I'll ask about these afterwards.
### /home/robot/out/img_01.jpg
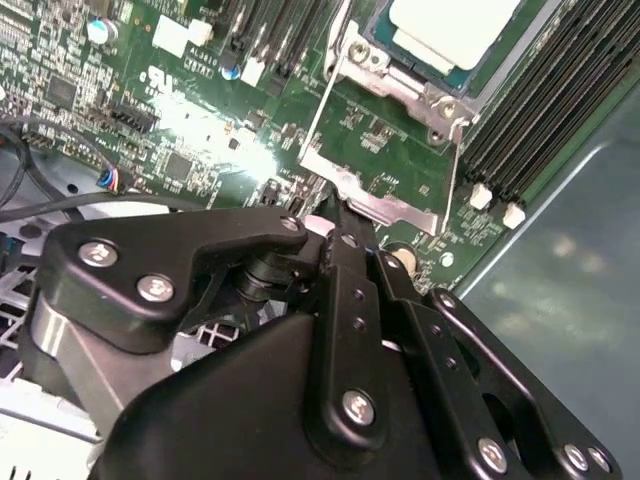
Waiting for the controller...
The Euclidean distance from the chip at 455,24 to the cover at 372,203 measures 78 millimetres.
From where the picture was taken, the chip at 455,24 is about 155 millimetres away.
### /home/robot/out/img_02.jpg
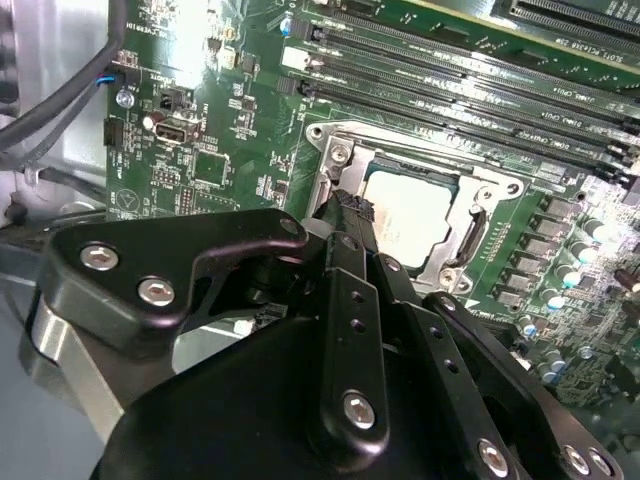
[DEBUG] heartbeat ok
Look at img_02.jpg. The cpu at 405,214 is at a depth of 184 millimetres.
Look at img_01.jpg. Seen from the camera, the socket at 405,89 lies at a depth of 170 millimetres.
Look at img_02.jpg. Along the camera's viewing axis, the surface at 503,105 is 166 millimetres out.
